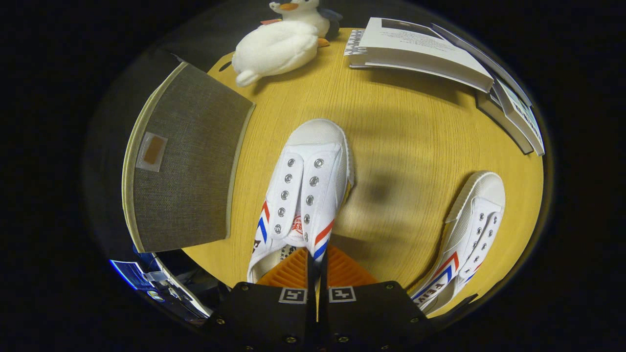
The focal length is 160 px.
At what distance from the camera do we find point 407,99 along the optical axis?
17.4 centimetres

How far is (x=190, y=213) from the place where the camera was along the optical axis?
152 millimetres

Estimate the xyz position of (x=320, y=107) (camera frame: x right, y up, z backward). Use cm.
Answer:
(0.3, 12.4, -20.8)

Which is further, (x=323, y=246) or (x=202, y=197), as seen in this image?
(x=202, y=197)

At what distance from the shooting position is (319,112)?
0.682 feet

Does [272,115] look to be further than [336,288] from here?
Yes

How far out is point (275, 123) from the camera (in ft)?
0.74

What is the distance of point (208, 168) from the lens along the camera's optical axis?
0.18 meters

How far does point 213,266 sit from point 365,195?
35.2 centimetres

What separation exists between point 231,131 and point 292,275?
0.23m

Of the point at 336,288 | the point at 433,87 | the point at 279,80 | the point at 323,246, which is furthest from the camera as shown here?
the point at 279,80

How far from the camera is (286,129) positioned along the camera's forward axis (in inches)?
8.63

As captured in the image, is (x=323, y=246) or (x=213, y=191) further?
(x=213, y=191)

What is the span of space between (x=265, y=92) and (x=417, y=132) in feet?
0.86

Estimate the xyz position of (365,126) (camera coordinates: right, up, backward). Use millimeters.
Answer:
(61, 82, -190)

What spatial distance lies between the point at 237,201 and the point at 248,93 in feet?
0.79

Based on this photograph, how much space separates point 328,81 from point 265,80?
0.450 ft

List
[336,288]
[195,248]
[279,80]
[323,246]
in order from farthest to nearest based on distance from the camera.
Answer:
1. [195,248]
2. [279,80]
3. [323,246]
4. [336,288]

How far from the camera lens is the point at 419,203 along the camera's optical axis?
0.17 m

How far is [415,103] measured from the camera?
0.17 m

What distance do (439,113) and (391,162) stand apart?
0.12 m

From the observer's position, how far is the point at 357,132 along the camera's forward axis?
0.19 metres

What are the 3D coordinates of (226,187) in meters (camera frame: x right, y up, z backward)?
(-0.142, -0.010, -0.219)
